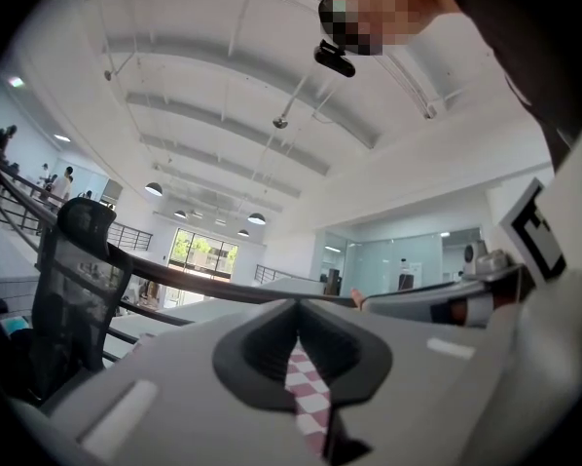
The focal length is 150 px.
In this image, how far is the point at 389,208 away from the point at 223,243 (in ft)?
17.393

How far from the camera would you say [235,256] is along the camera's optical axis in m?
5.362

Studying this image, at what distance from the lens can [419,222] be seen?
107.71 inches

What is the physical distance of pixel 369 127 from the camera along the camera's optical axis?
2.034 meters

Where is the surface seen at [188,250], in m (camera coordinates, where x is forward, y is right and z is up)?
(4.847, -3.818, -0.662)

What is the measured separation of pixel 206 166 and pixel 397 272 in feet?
19.283

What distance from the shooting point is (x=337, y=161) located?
10.302ft

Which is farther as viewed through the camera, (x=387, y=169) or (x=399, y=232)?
(x=399, y=232)

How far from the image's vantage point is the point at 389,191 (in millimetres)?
1960

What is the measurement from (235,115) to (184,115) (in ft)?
3.563

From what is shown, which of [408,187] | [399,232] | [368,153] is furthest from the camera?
[399,232]

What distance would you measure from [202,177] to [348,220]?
4694 millimetres

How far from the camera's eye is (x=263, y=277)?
520.7cm

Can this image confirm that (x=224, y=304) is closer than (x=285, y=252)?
Yes

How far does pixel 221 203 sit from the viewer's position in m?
5.347

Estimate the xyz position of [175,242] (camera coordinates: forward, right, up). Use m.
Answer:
(4.722, -4.323, -0.382)

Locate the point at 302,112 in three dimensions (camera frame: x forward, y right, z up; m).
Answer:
(2.092, 0.187, 2.077)

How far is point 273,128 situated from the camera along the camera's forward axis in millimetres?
2596

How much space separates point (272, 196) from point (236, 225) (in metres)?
1.933

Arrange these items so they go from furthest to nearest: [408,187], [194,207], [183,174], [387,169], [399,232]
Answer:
[194,207], [183,174], [399,232], [387,169], [408,187]

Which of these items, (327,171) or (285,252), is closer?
(327,171)

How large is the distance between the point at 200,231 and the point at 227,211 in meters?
1.308

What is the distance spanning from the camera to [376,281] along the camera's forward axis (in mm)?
3541
